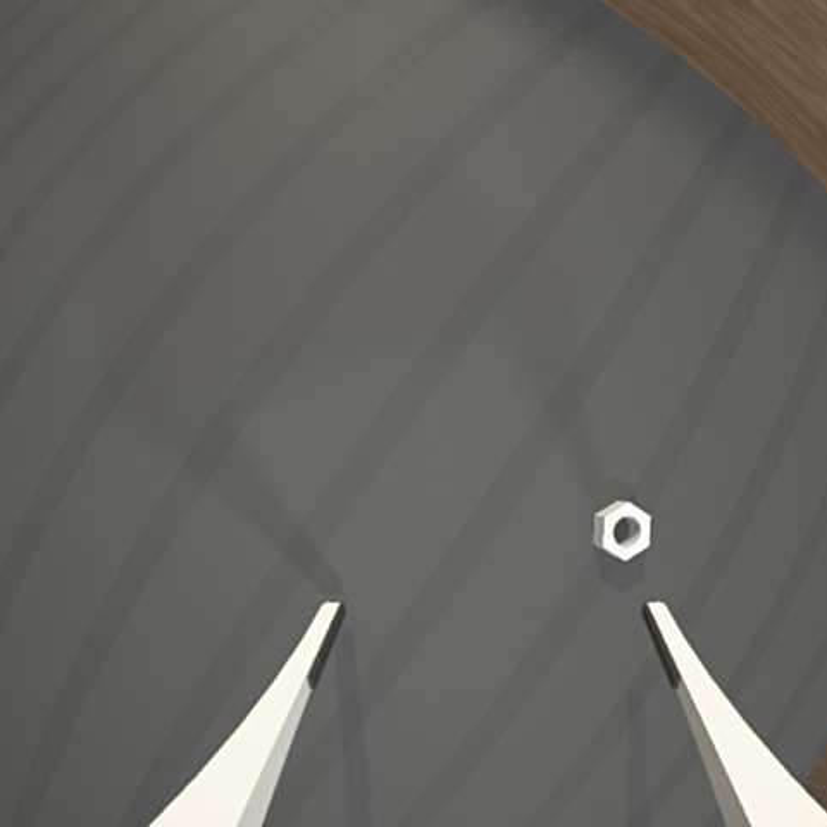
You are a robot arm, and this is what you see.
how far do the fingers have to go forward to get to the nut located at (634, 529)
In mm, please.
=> 27 millimetres
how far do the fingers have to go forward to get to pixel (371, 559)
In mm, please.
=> 12 millimetres
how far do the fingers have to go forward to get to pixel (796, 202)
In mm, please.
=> 98 millimetres
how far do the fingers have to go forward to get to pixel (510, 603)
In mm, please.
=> 15 millimetres
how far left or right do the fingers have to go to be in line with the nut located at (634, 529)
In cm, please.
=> right: 4.6 centimetres
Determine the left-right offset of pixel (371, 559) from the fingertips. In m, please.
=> left: 0.037 metres
